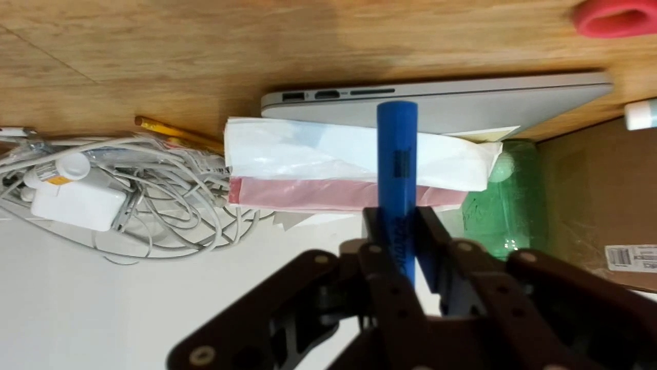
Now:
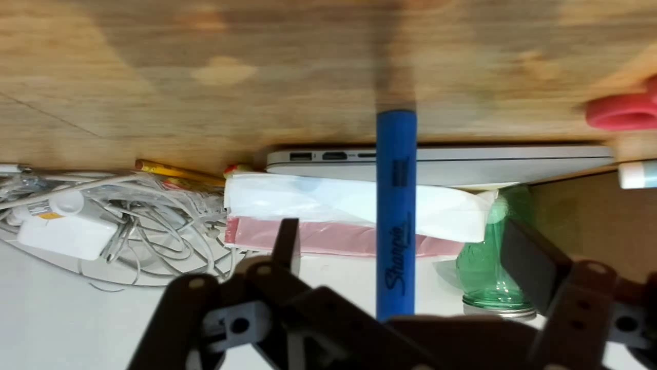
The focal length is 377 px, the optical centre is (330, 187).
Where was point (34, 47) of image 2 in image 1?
out of view
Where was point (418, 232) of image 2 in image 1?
[419, 183]
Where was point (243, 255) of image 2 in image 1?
[250, 222]
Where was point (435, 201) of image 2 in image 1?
[435, 150]
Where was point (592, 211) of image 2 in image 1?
[600, 161]
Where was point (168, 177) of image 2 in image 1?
[169, 137]
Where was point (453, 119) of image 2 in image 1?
[442, 40]
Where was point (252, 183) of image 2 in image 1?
[249, 132]
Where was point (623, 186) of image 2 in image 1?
[630, 127]
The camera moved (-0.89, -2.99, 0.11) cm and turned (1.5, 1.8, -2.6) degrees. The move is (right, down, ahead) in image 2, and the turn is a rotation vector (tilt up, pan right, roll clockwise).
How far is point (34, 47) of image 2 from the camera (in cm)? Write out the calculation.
In image 1: out of view, so can't triangulate
Depth ≈ 10.0 cm
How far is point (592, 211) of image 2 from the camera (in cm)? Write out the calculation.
In image 1: (600, 161)
Lens distortion: small
With the camera's turn undone = (600, 161) rotated by (-1.5, -1.8, 2.6) degrees = (583, 183)
Parallax in y = 183 - 211 = -28 px
Pixels from centre = 183 - 187 = -4 px
Depth = (focal length · move down - pixels from centre · move ahead) / parallax = (377 · (-2.99) - (-4) · 0.11) / (-28) = (-1127.23 - (-0.44)) / (-28) = -1126.79 / (-28) = 40.2 cm
